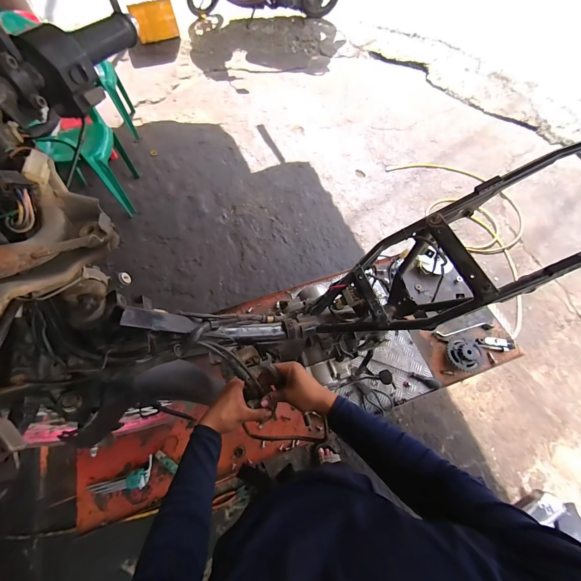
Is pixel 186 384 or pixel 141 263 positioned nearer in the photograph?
pixel 186 384

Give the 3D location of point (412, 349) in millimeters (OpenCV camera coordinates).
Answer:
(496, 239, 1121)

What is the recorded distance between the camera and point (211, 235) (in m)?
1.930

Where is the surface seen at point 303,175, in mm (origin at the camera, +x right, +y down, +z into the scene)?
(106, -914, 2203)

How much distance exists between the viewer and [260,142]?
2431 mm

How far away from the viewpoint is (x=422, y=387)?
3.412 feet

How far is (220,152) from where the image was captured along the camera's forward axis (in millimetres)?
2347

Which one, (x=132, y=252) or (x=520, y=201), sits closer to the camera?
(x=132, y=252)

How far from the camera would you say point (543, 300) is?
1.740m

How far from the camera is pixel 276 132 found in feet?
8.143

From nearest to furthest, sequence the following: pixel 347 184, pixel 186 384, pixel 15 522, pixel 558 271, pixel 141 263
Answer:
pixel 558 271, pixel 186 384, pixel 15 522, pixel 141 263, pixel 347 184

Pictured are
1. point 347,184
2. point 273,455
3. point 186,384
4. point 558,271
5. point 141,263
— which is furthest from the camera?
point 347,184

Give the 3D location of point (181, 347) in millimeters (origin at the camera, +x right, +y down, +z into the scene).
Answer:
(-185, 97, 468)

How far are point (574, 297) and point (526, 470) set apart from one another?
114.7cm

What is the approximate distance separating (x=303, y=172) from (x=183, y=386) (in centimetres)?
198.5

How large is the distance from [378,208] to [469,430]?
1486mm

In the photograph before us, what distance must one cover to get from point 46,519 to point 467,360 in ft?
6.204

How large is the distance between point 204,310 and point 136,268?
555 millimetres

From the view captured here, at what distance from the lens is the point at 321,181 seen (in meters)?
2.176

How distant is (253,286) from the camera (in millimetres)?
1738

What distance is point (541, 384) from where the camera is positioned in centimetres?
145.7

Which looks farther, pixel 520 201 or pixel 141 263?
pixel 520 201

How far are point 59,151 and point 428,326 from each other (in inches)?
87.12
